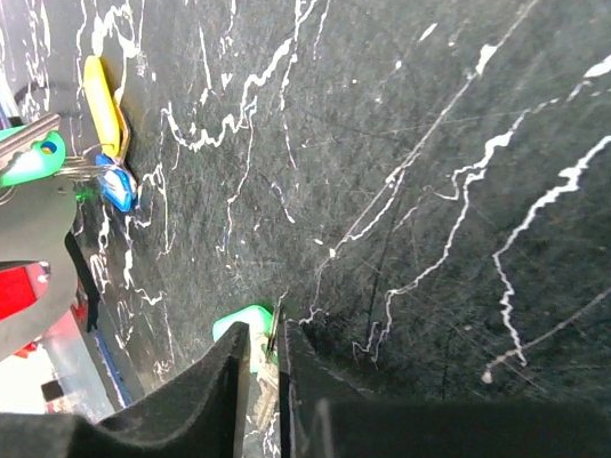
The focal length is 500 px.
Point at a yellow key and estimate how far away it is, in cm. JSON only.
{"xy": [106, 112], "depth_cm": 22.0}
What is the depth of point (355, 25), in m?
0.099
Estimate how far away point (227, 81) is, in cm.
14.3
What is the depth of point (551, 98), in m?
0.074
